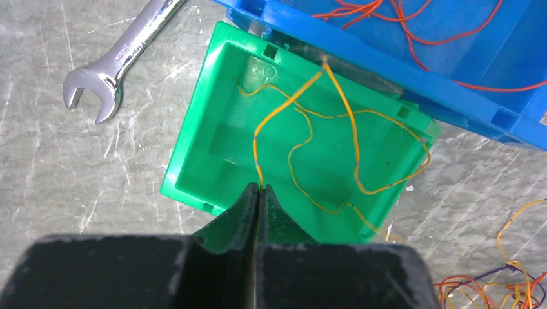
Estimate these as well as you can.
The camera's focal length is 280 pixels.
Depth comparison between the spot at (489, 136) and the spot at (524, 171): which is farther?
spot at (524, 171)
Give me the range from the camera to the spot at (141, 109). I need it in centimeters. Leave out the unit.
25.5
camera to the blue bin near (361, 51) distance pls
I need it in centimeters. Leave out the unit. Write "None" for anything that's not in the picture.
12.9
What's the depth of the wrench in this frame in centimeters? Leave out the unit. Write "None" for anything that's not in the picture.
23.6
